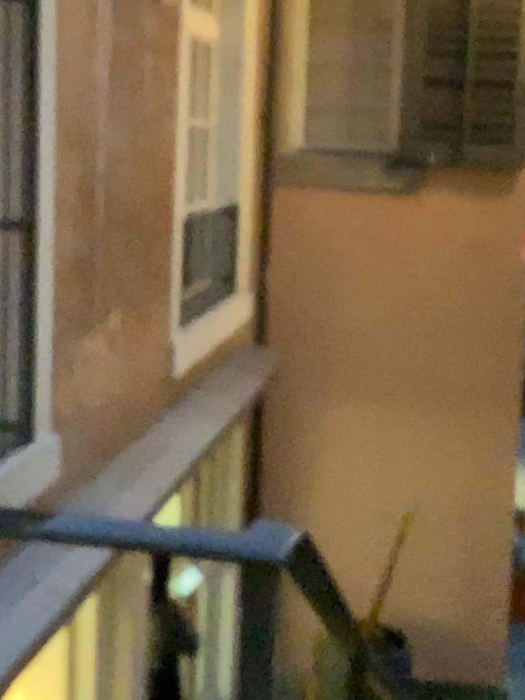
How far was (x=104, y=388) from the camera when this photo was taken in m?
4.76

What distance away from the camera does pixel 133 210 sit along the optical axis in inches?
194

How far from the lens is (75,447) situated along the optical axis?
4.51 m

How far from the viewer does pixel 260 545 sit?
119cm
